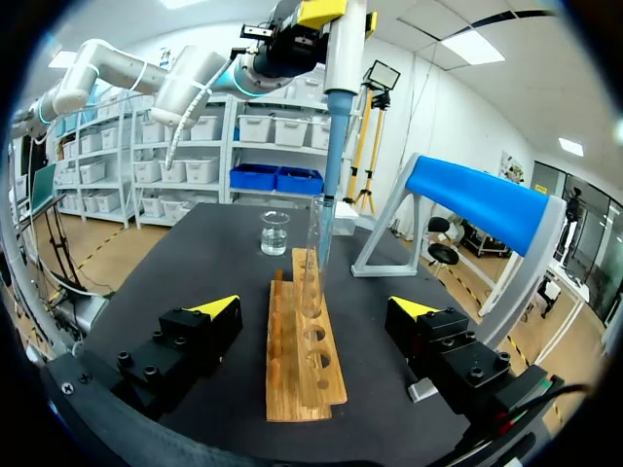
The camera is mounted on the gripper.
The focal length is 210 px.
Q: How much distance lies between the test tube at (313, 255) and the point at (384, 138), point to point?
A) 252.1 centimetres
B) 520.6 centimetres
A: A
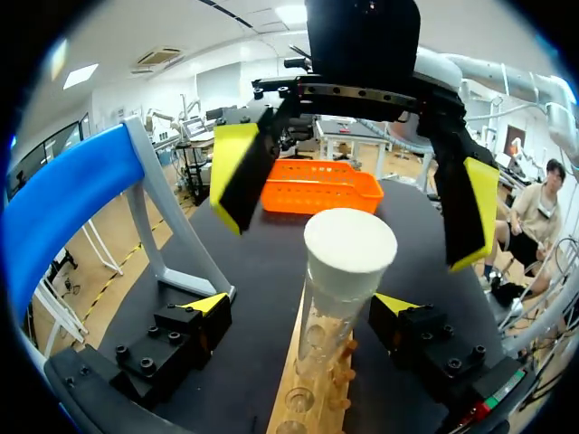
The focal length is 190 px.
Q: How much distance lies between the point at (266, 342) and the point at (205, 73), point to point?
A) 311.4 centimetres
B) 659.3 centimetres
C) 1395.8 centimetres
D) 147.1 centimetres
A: B
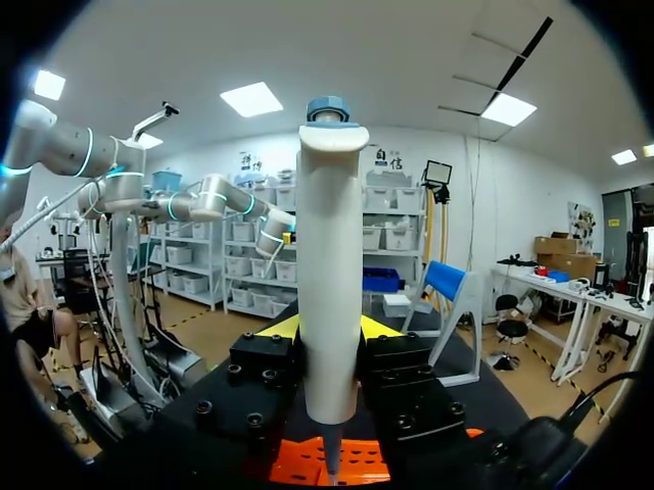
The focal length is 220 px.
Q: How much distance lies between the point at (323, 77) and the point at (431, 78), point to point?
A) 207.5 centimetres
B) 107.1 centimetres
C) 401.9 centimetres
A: B
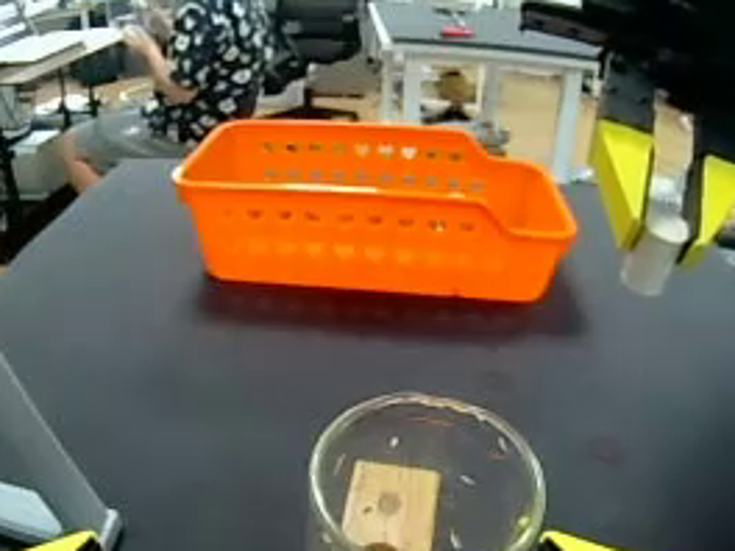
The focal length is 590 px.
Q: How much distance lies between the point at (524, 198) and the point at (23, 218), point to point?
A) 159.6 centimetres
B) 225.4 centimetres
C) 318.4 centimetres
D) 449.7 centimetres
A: B
